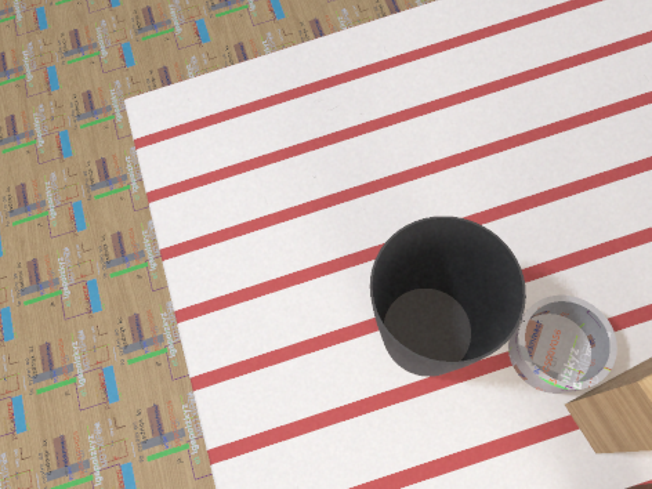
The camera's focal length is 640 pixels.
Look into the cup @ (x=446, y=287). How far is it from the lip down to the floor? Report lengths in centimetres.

13.4 centimeters

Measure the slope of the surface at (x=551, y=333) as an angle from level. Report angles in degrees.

0°

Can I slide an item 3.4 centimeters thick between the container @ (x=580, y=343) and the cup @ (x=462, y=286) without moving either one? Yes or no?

No

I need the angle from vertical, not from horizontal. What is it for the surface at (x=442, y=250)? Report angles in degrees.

5°

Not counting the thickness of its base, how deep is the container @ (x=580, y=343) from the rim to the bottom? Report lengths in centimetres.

3.7 centimeters

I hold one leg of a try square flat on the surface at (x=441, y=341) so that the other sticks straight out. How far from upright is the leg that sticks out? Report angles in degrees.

0°

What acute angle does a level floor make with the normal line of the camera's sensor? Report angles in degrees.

71°

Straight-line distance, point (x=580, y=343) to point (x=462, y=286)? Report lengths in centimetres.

10.6 centimeters

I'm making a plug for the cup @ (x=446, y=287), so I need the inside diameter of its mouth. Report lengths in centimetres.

9.2 centimeters

